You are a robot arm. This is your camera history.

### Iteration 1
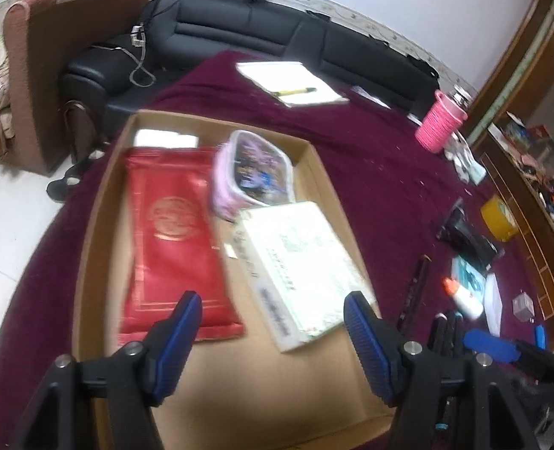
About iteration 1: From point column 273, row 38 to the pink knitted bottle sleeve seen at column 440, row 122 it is 40.9 inches.

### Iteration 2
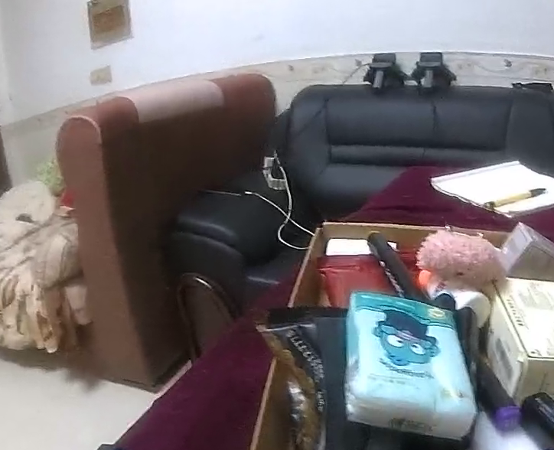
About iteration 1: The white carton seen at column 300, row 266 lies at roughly 7.0 inches from the camera.
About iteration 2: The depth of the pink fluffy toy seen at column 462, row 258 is 11.0 inches.
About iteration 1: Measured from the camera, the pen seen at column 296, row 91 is 18.3 inches away.
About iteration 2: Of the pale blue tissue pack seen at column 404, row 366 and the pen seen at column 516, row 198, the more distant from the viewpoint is the pen.
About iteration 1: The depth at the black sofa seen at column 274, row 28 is 42.7 inches.
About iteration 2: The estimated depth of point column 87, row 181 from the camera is 49.8 inches.
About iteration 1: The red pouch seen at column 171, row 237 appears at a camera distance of 6.8 inches.
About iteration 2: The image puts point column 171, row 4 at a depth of 82.4 inches.
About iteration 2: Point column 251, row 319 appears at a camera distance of 14.8 inches.
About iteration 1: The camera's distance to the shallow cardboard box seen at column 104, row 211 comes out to 6.5 inches.
